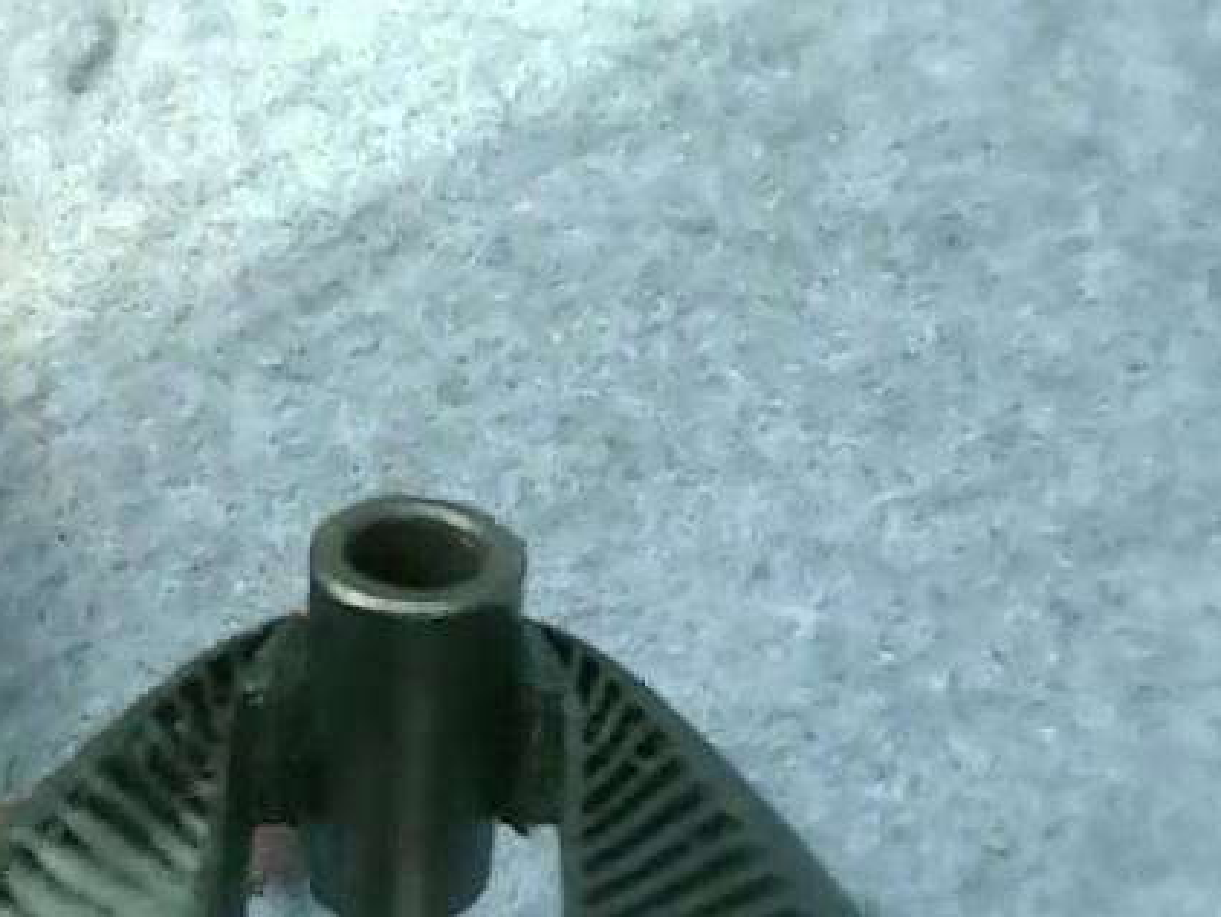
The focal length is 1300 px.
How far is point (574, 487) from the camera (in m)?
0.173
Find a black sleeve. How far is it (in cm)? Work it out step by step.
Location: (406, 733)
Edges: (310, 698), (522, 731)
Apparent span = sqrt((522 - 310)^2 + (731 - 698)^2) = 215 px
Real span ≈ 1.9 cm
Depth = focal length * real span / apparent span = 1300 * 1.9 / 215 = 11.5 cm
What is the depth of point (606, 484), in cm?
17.3
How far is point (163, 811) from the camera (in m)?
0.097
